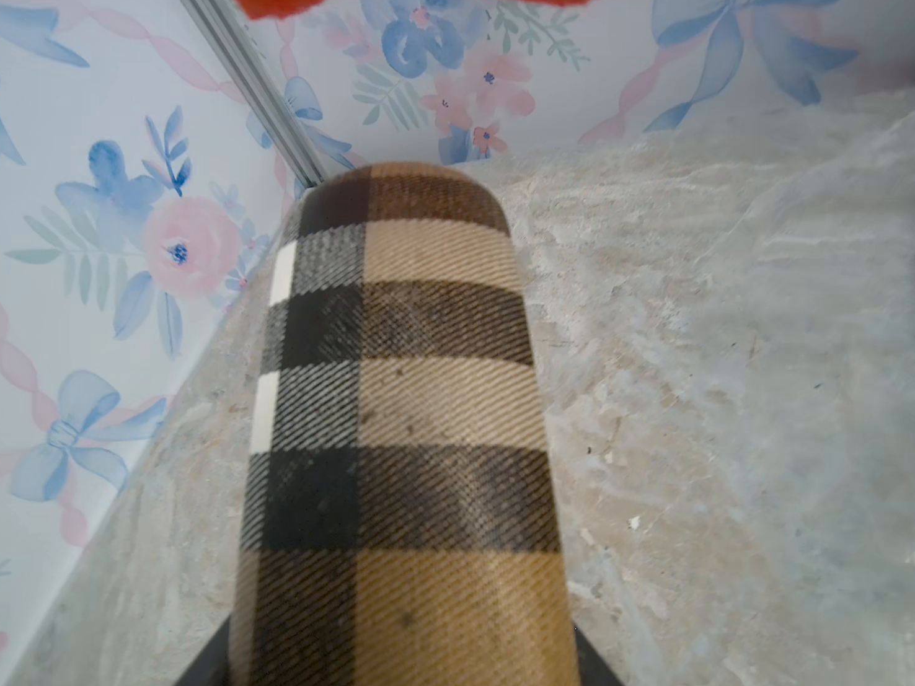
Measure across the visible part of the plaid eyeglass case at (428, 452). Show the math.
Physical span: about 5.4 cm
Endpoints: (249, 452), (546, 452)
Span in the image = 546 - 249 = 297 px
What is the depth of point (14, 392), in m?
0.441
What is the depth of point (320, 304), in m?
0.083
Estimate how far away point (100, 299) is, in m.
0.497
